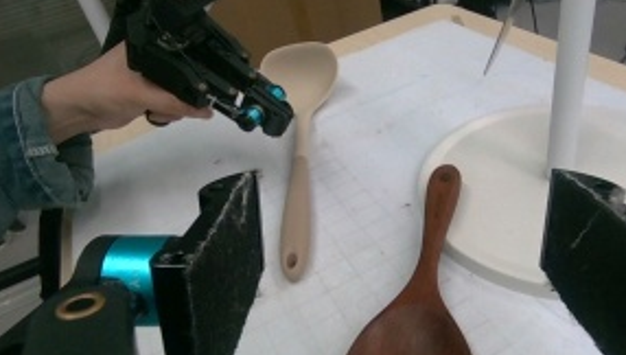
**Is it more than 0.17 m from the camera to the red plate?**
This image doesn't seem to have a red plate in it.

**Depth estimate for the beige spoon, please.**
0.394 m.

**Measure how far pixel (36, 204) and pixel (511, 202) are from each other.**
0.388 m.

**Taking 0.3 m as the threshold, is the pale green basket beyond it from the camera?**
I can't see the pale green basket here.

